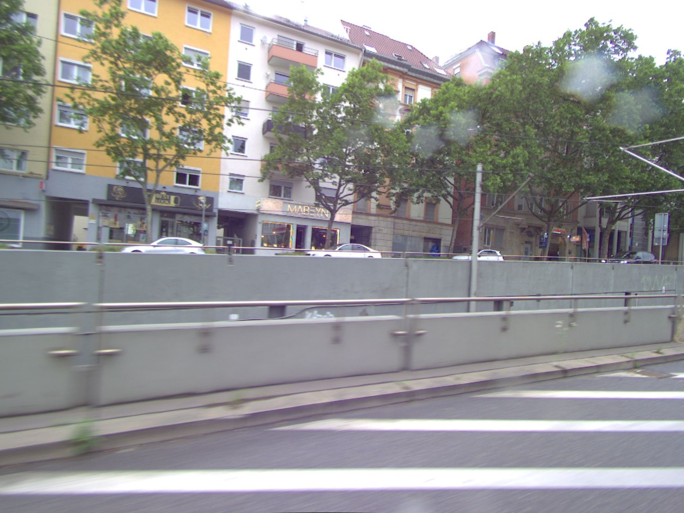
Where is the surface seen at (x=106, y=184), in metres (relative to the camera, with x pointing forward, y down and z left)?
(27.66, -4.61, 15.79)

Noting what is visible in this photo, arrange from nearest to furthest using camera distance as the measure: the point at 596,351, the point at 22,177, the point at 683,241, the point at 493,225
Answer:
1. the point at 596,351
2. the point at 22,177
3. the point at 493,225
4. the point at 683,241

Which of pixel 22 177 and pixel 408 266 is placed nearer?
pixel 408 266

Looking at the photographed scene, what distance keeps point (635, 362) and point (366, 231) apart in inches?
1248

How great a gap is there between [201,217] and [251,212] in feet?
29.8

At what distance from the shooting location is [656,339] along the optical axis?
8.18 meters

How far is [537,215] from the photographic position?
39969mm

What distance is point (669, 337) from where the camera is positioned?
8.41 m

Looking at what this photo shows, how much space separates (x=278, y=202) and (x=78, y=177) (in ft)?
44.8

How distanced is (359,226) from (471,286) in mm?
22925

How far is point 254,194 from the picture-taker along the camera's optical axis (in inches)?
1272

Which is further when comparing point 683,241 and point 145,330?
point 683,241

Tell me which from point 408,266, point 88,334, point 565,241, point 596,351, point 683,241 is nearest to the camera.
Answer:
point 596,351

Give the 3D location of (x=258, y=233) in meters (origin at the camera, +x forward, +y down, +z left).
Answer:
(32.45, -1.75, 6.53)

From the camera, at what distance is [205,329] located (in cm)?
1213

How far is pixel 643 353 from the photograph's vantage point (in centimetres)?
703

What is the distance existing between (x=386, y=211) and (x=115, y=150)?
22.2 meters

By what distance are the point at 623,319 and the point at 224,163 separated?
93.1 ft

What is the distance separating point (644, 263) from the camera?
79.4 ft

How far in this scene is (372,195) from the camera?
100 ft

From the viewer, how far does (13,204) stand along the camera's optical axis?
25279 mm

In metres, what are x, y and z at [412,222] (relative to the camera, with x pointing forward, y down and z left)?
(39.09, -2.97, -6.49)

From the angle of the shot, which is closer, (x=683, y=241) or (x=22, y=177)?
(x=22, y=177)
